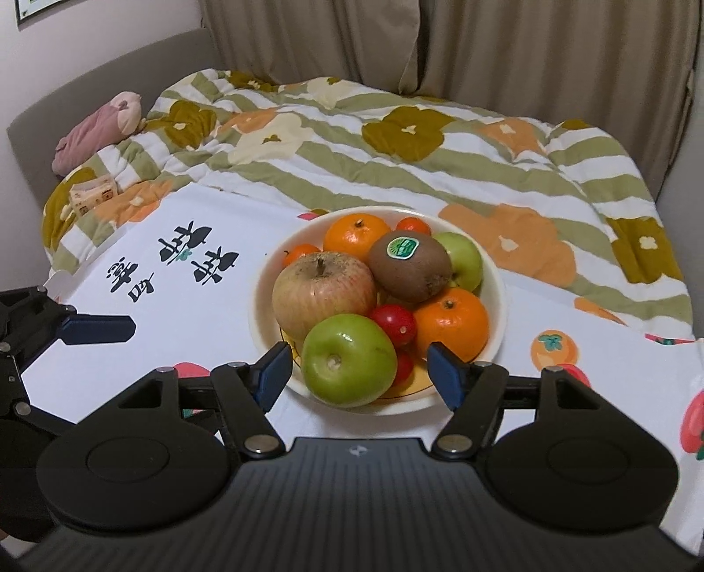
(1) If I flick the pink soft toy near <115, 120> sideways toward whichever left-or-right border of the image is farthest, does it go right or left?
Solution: Right.
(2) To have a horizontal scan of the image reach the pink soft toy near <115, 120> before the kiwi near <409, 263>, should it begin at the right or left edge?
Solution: Left.
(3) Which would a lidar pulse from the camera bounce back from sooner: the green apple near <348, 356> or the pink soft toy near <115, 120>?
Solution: The green apple.
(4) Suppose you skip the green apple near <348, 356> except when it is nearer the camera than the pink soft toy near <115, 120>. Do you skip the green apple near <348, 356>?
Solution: No.
